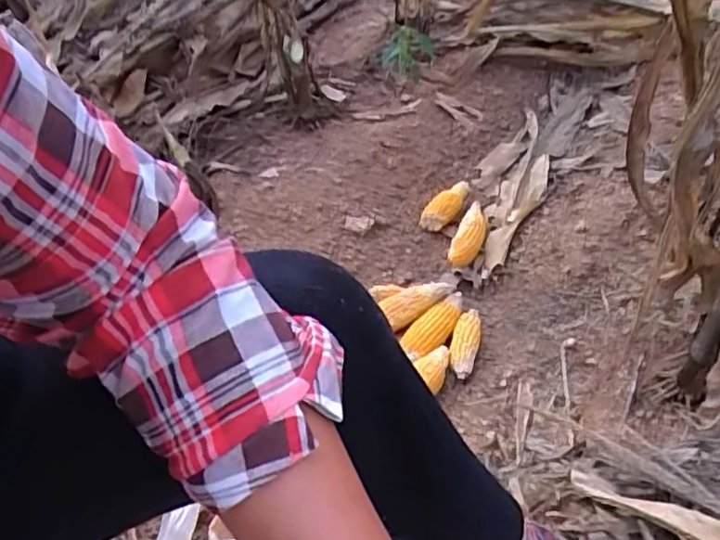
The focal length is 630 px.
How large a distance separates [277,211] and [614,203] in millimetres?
568

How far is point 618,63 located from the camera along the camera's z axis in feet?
4.779

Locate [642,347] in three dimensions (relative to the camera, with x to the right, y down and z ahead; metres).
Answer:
(0.369, 0.101, 0.824)

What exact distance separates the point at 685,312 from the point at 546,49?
0.788 m

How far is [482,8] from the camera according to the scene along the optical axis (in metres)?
1.410

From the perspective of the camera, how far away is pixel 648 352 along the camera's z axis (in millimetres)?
823

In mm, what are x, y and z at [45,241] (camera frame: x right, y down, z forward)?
(-128, -11, 256)

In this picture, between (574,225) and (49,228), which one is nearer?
(49,228)

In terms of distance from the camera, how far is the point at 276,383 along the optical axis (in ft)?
0.953

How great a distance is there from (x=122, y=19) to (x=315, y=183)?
59.4 centimetres

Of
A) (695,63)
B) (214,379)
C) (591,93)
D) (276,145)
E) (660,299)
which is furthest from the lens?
(591,93)

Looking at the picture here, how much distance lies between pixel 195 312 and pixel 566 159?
1.049 meters

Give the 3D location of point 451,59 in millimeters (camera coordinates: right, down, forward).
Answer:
(192, -442, 1325)

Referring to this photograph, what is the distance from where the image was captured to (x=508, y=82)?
1.321 metres

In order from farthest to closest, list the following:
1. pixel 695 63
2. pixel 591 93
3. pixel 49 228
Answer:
pixel 591 93, pixel 695 63, pixel 49 228

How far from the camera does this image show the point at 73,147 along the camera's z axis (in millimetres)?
258

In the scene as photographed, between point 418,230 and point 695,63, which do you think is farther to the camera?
point 418,230

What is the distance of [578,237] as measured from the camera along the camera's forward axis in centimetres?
100.3

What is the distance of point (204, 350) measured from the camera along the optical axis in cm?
28.5

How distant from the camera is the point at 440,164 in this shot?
119.9 centimetres

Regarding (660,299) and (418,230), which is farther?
(418,230)

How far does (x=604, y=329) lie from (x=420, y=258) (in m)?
0.315

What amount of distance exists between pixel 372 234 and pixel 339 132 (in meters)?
0.250
